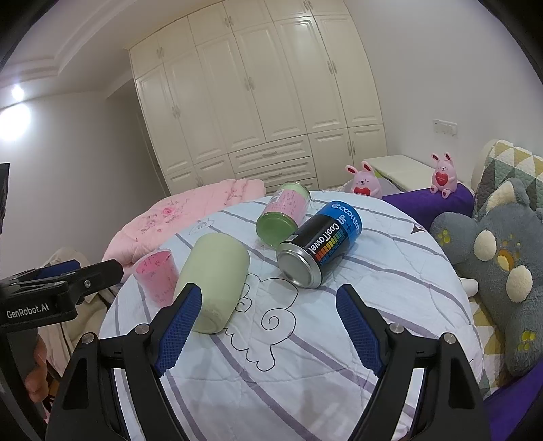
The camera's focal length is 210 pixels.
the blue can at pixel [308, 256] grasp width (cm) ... 6.0
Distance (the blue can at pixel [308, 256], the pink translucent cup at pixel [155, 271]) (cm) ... 18.6
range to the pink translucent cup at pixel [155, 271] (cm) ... 23.4
